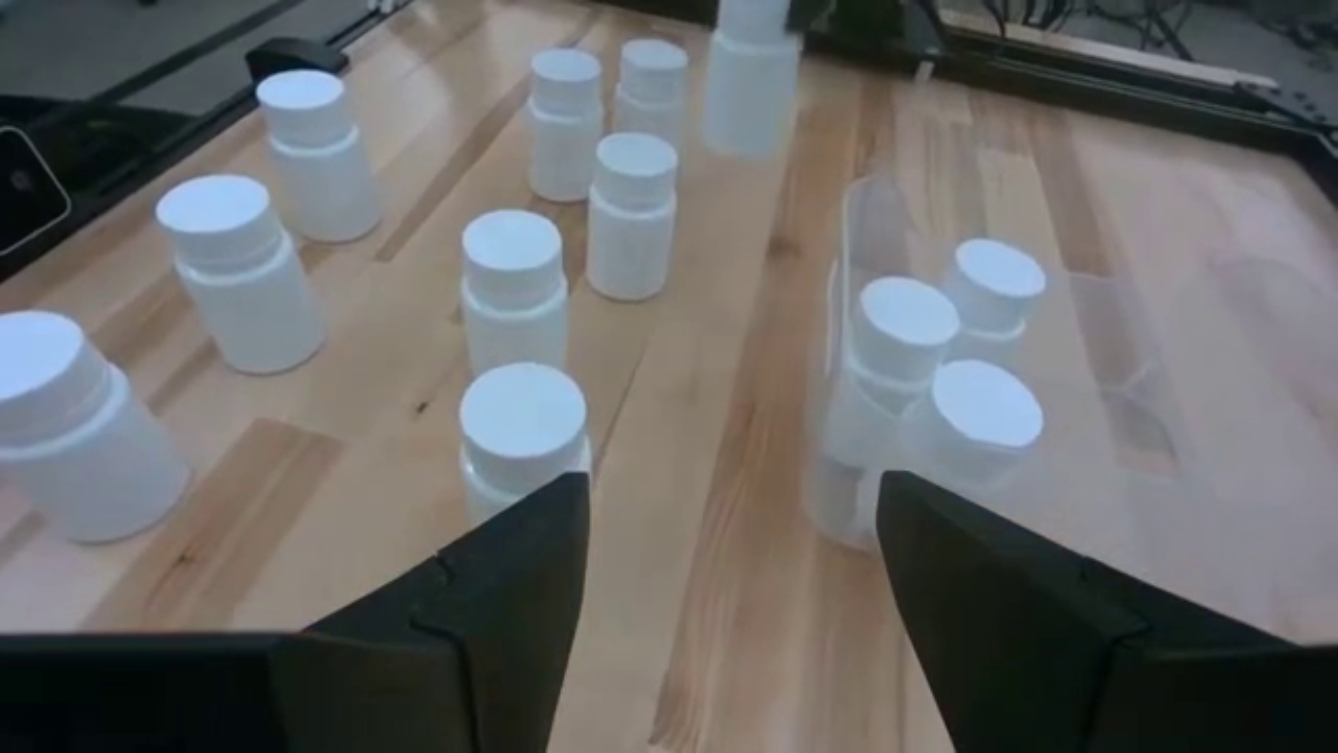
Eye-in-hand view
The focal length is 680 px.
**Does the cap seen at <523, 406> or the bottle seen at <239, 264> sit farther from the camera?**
The bottle is farther.

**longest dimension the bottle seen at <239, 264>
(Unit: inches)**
3.0 inches end to end.

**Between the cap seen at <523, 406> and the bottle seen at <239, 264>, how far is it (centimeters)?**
Around 13.0 centimeters.

